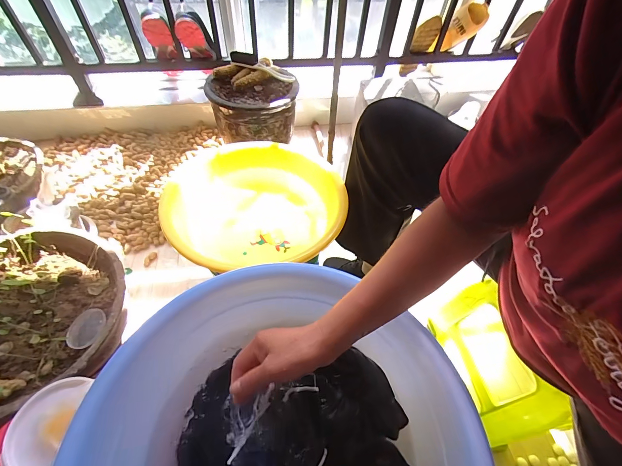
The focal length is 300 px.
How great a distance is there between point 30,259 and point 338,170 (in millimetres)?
1202

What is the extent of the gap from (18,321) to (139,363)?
397 millimetres

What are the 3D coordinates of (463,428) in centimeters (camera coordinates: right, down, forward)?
(16.2, 20.8, 32.2)

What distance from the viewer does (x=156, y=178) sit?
102.8cm

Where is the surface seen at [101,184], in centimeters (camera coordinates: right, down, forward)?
(-69.3, -16.0, 99.9)

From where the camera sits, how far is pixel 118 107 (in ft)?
3.88

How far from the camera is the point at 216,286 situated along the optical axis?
0.40 metres

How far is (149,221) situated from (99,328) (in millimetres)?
439

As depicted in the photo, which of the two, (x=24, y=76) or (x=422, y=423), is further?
(x=24, y=76)

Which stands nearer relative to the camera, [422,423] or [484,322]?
[422,423]

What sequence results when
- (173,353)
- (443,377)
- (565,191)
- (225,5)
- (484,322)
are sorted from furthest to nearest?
(225,5) → (484,322) → (173,353) → (443,377) → (565,191)

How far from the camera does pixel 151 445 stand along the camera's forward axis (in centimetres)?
36.2

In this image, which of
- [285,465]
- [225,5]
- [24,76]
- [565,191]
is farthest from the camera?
[225,5]

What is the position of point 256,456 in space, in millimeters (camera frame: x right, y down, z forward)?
(-56, 228, 309)

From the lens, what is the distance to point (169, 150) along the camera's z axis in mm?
1128

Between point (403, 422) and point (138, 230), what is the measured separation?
2.783ft

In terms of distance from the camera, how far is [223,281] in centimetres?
39.9

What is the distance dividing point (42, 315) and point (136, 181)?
0.55 m

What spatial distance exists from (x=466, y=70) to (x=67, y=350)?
1682 mm

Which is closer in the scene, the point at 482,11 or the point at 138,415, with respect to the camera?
the point at 138,415

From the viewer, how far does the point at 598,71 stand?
6.35 inches

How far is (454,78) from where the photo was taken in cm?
137.3

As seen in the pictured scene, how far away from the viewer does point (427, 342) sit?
37.0 centimetres
